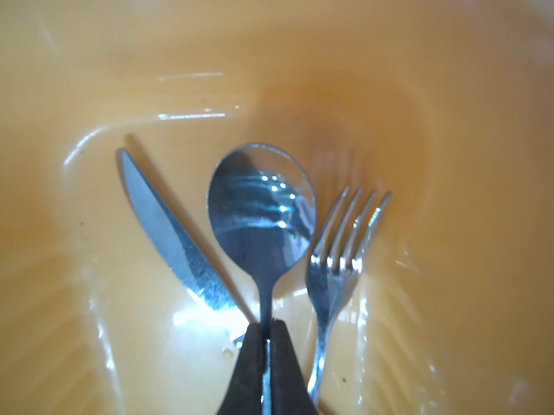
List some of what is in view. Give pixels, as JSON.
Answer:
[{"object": "spoon", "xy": [261, 215]}]

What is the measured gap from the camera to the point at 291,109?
0.283 feet

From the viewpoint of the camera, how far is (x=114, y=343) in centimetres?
12.0

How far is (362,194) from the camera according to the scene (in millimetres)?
97

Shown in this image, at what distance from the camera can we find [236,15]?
71 millimetres

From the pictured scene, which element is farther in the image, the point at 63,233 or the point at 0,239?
the point at 63,233

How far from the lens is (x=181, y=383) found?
0.416 feet

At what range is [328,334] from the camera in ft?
0.385

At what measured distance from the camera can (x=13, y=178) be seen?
0.254 feet

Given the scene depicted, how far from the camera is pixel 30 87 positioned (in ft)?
0.240

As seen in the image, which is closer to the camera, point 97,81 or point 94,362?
point 97,81

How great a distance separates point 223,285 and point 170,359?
54 millimetres

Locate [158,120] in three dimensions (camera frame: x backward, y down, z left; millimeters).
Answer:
(-88, -32, 47)

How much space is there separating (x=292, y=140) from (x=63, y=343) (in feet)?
0.440

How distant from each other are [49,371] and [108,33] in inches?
5.21

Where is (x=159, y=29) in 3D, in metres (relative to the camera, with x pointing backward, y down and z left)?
(-0.073, -0.055, 0.039)

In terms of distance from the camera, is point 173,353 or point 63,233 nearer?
point 63,233

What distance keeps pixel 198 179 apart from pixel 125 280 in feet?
0.202
